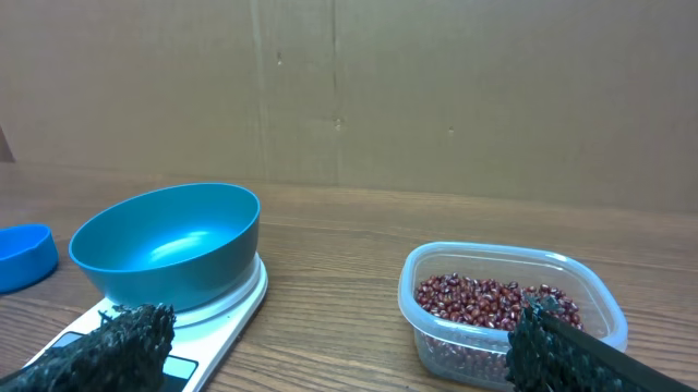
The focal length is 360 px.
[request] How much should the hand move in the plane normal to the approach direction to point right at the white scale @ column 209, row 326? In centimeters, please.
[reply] You'd move 12.5 centimeters to the left and 17.0 centimeters down.
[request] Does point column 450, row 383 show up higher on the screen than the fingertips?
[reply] No.
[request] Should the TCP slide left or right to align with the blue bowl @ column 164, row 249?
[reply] That's left.
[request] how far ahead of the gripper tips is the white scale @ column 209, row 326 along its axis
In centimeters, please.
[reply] Roughly 16.8 centimeters.
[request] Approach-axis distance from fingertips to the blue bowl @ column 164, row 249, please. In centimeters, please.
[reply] I'd say 26.1 centimeters.
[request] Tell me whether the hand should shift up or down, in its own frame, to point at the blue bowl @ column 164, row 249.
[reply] For pointing at the blue bowl @ column 164, row 249, the required vertical shift in the end effector's frame is down.
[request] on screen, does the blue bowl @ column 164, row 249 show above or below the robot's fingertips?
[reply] In the 2D image, the blue bowl @ column 164, row 249 is above the robot's fingertips.
